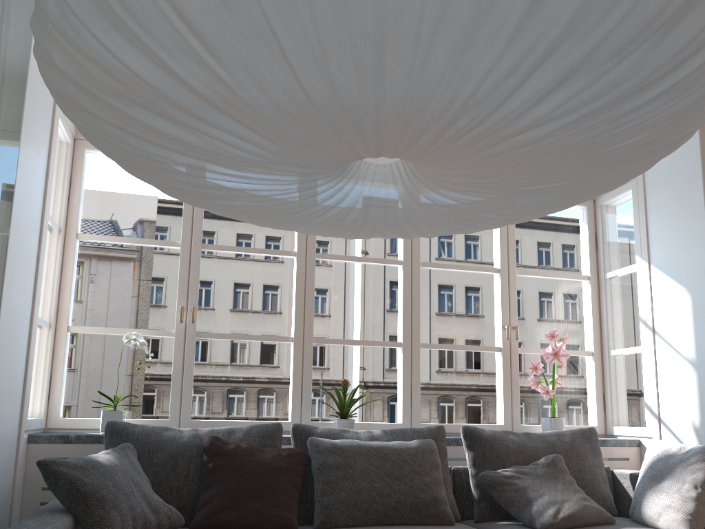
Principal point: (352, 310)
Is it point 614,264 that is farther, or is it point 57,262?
point 614,264

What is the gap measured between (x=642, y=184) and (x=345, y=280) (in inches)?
2147

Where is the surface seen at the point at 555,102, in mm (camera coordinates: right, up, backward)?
(347, 355, -1041)

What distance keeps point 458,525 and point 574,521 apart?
52cm

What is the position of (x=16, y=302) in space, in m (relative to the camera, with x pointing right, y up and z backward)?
(-1.45, 0.03, -2.63)

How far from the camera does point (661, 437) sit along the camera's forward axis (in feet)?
11.8

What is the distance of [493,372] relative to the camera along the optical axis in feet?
170

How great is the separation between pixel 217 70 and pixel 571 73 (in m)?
0.57

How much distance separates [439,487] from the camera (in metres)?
2.87

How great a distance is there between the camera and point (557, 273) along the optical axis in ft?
13.8

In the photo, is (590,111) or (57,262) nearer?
(590,111)

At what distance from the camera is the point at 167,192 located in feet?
5.32

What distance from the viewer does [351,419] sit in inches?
136

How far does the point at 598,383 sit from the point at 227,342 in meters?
56.2

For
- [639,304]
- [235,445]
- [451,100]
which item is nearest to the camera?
[451,100]

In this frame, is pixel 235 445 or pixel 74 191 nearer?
pixel 235 445

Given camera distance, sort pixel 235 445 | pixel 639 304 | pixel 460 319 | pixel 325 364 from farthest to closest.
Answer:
1. pixel 325 364
2. pixel 460 319
3. pixel 639 304
4. pixel 235 445

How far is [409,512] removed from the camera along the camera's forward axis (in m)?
2.76

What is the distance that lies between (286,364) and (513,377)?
54.6 meters

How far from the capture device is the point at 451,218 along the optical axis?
160 centimetres

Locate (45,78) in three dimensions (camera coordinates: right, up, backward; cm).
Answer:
(-61, 46, -120)

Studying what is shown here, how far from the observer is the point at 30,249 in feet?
9.16

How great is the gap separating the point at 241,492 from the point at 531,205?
5.81 ft
